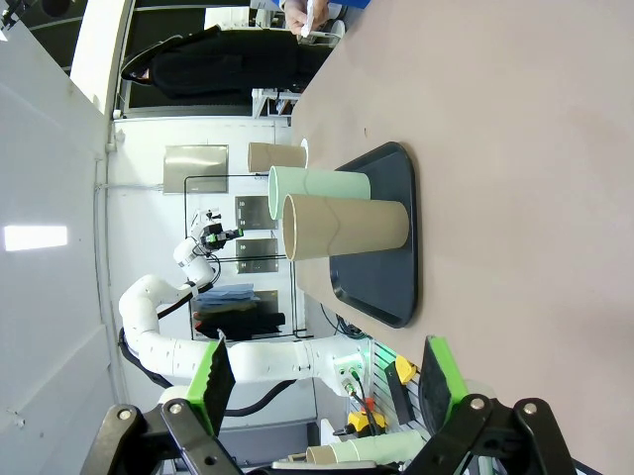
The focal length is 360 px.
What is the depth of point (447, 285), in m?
0.40
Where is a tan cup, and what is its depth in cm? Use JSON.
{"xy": [347, 226], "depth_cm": 43.7}
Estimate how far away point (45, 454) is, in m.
1.74
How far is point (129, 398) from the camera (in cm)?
390.1
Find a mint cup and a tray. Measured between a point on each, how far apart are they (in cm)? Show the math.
Mint cup: pixel (317, 182), depth ≈ 54.7 cm
Tray: pixel (378, 281), depth ≈ 56.2 cm
Difference across the image ≈ 18.1 cm
Depth difference = 56.2 − 54.7 = 1.5 cm
Straight-line distance = √(difference across the image² + depth difference²) = √(18.1² + 1.5²) = 18.2 cm
